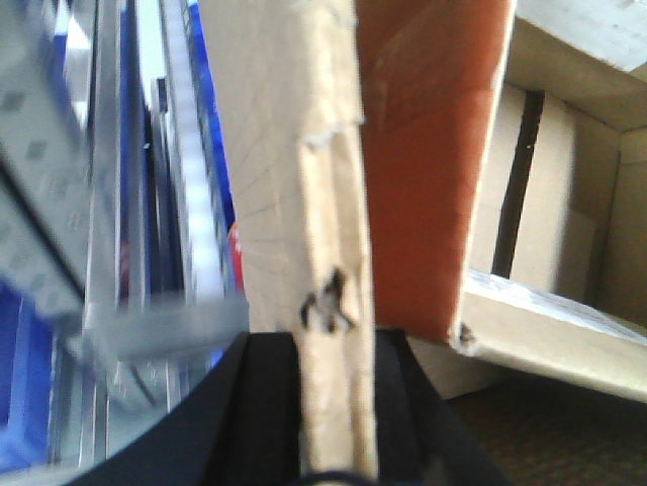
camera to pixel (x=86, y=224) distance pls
37.2 centimeters

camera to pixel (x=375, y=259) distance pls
13.7 centimeters

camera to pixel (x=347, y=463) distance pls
7.4 centimeters

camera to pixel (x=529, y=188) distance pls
33.5 centimeters

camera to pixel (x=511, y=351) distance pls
14.7 centimeters

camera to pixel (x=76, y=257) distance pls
38.2 centimeters

